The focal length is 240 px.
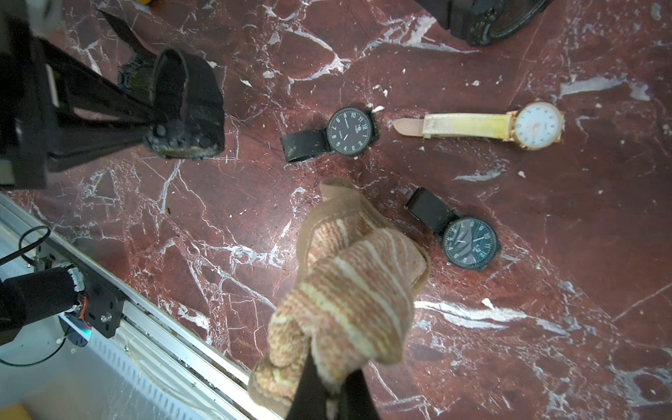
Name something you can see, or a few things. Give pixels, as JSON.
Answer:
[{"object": "rag", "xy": [349, 291]}]

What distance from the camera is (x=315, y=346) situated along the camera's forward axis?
0.073 metres

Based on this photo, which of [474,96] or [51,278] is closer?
[474,96]

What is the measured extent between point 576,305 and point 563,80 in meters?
0.156

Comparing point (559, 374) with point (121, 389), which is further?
point (121, 389)

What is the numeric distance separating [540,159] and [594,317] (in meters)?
0.117

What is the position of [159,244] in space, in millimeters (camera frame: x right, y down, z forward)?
(-226, 46, 313)

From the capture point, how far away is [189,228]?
0.964ft

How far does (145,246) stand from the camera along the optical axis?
1.056ft

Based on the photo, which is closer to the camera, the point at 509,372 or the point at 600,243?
the point at 600,243

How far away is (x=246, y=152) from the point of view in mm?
258

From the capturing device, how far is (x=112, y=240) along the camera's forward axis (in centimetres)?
34.3

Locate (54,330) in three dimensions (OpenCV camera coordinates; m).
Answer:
(-0.466, 0.196, 0.399)

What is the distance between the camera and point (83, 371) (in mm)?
382

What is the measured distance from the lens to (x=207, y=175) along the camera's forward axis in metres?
0.278

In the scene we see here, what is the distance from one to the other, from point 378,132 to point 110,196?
380mm

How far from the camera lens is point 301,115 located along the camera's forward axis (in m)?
0.235

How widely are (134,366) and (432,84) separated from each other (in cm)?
50.3
